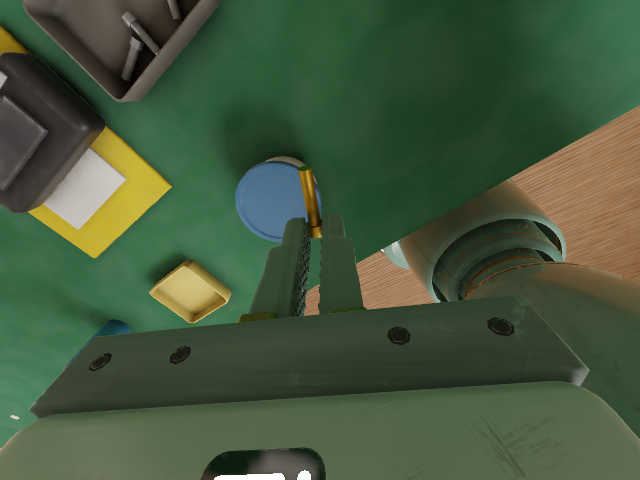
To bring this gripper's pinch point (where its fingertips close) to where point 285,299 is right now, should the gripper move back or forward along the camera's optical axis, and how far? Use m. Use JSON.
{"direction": "back", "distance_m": 0.060}

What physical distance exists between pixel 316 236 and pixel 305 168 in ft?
0.125

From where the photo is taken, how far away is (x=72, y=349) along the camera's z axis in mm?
496

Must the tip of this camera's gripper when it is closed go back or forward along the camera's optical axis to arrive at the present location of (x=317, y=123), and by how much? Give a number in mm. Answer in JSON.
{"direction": "forward", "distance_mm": 124}

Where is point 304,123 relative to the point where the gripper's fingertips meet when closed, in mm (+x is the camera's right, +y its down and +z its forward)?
(-14, -116, 125)

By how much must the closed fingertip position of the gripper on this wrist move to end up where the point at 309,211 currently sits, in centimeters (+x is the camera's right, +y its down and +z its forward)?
(-0.4, -1.0, -1.1)

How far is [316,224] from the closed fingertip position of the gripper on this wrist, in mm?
7

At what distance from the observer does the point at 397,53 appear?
24.3 centimetres

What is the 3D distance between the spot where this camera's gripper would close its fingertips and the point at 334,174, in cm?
16.8

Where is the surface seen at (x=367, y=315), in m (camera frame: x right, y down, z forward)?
(0.011, 0.018, 0.064)

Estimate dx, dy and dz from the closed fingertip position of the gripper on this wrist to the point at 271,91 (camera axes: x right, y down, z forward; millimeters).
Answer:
(-46, -141, 110)

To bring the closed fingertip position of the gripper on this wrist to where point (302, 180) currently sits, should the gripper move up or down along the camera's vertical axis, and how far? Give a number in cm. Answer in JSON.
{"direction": "up", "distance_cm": 2.4}

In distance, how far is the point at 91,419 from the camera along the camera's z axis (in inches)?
2.06

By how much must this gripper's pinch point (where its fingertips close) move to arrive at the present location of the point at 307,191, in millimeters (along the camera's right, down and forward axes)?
(-4, -19, -18)

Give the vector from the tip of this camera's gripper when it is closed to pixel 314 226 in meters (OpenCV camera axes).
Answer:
(-0.001, -0.002, -0.006)

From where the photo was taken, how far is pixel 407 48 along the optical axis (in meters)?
0.241

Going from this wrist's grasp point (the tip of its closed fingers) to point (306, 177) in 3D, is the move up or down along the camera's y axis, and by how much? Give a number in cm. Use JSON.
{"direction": "up", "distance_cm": 2.5}

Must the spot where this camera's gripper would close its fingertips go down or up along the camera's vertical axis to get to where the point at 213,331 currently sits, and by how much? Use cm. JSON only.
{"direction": "down", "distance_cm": 2.8}
